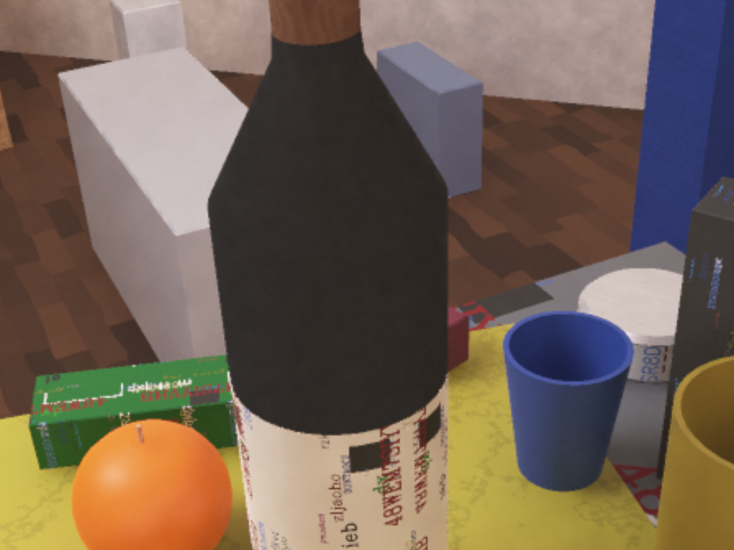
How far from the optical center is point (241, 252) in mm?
398

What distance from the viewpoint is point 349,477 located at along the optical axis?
0.438 m

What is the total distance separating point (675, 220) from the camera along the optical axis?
5.929 feet

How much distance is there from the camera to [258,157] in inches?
15.45

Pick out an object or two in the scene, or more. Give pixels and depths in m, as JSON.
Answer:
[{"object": "bottle", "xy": [338, 354], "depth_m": 0.408}, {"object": "cup", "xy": [564, 411], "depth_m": 0.582}]

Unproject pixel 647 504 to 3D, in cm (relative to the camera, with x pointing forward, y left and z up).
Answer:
(61.3, -14.9, -12.2)

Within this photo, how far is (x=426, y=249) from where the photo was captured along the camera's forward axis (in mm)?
405

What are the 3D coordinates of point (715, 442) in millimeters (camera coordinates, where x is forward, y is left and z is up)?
(554, -166, -80)

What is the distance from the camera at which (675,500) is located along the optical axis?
50.5 cm

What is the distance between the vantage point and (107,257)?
94.15 inches

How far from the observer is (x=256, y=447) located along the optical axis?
1.473 ft
